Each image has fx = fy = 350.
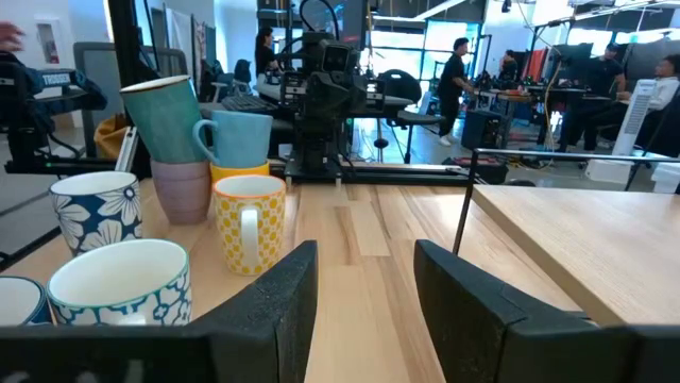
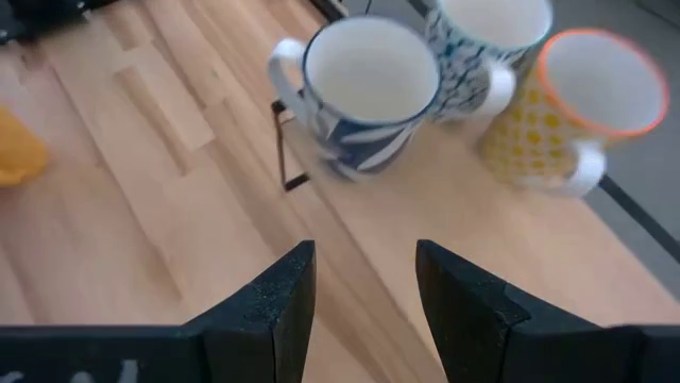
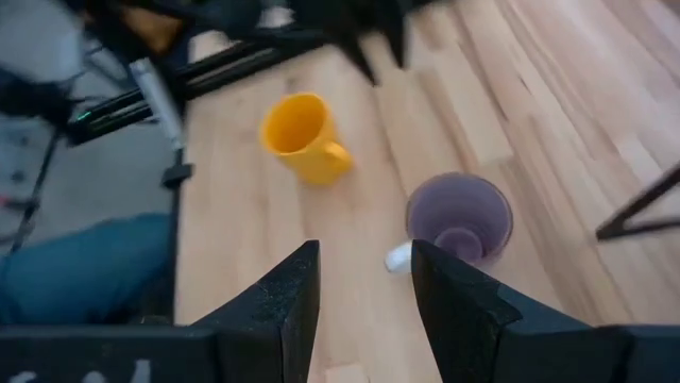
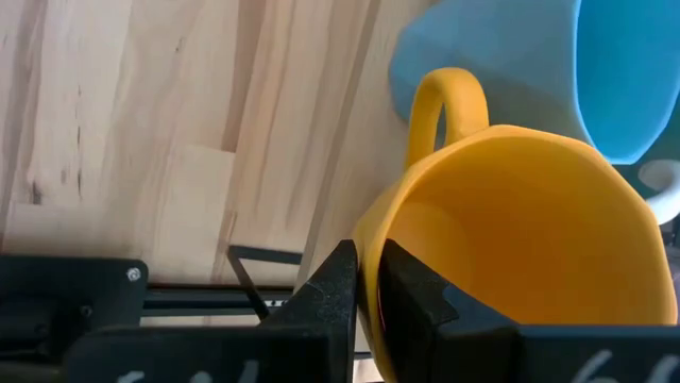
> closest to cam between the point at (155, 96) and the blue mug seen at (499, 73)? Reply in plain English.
That's the blue mug seen at (499, 73).
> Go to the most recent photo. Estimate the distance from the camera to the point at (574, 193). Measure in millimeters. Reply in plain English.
About 110 millimetres.
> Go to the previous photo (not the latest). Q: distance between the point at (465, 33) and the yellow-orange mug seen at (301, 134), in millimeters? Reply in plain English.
Straight line: 289 millimetres.
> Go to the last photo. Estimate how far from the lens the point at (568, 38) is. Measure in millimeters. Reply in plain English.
Its depth is about 114 millimetres.
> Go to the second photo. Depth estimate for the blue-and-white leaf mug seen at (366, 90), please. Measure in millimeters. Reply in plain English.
225 millimetres.
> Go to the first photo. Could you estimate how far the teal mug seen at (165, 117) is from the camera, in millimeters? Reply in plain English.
The teal mug seen at (165, 117) sits about 453 millimetres away.
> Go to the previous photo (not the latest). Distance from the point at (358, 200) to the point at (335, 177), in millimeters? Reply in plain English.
It comes to 44 millimetres.
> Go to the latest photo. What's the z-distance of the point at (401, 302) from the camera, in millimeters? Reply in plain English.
78 millimetres from the camera.
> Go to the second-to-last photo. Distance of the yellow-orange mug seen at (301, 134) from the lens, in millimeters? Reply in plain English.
Looks like 471 millimetres.
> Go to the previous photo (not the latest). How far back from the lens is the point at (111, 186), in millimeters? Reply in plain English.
Roughly 1926 millimetres.
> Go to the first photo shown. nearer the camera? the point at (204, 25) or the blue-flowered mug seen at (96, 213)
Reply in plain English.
I'd say the blue-flowered mug seen at (96, 213).
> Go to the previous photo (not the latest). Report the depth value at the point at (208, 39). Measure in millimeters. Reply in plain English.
The depth is 710 millimetres.
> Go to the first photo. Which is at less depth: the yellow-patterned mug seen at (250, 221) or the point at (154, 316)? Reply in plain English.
The point at (154, 316) is nearer the lens.
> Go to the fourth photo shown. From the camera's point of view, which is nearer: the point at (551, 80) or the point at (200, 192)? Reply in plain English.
The point at (551, 80) is closer.
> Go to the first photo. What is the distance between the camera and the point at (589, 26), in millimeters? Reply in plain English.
4481 millimetres.
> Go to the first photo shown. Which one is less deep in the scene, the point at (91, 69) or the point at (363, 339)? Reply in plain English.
The point at (363, 339) is closer to the camera.
